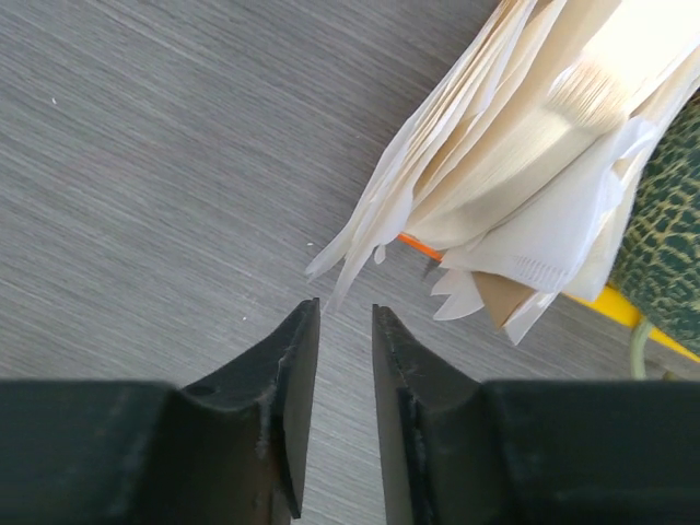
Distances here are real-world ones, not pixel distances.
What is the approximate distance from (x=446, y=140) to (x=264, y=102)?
5.01 inches

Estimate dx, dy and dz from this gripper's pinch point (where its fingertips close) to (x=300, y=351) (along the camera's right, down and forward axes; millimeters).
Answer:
(-9, 3, -48)

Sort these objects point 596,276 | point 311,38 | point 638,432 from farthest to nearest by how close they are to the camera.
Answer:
1. point 311,38
2. point 596,276
3. point 638,432

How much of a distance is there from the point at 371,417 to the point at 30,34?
0.279m

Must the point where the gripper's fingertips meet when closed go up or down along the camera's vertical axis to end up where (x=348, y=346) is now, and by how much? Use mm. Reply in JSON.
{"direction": "down", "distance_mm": 32}

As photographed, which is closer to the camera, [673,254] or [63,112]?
[673,254]

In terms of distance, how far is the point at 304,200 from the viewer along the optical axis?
0.778 feet

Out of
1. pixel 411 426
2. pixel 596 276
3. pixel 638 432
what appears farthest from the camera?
pixel 596 276

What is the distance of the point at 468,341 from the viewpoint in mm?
255

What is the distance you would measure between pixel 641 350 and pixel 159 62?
27.4 cm

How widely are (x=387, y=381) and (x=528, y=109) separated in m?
0.099

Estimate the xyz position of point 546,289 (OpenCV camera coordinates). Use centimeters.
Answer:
(5.7, 0.8, 12.4)

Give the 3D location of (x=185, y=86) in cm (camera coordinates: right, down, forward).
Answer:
(-8.8, -9.3, 22.5)

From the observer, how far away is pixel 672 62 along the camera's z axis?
121 millimetres

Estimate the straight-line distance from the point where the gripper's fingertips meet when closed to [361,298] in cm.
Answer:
9.9

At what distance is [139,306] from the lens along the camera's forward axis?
0.800ft

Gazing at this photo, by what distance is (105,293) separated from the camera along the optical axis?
0.793 ft

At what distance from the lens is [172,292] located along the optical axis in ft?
0.798

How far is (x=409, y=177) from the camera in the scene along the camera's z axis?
0.128 m

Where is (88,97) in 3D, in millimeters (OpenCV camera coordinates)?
(-139, -87, 224)

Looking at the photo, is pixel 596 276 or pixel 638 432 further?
pixel 596 276

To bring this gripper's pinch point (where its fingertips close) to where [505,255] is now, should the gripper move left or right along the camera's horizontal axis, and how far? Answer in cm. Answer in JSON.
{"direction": "right", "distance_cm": 5.7}

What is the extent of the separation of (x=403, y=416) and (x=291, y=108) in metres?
0.197

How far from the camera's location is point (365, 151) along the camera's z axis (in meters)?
0.234

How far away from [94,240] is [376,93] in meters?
0.175

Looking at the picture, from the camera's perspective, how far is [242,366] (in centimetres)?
8.8

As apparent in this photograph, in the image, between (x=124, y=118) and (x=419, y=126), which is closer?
(x=419, y=126)
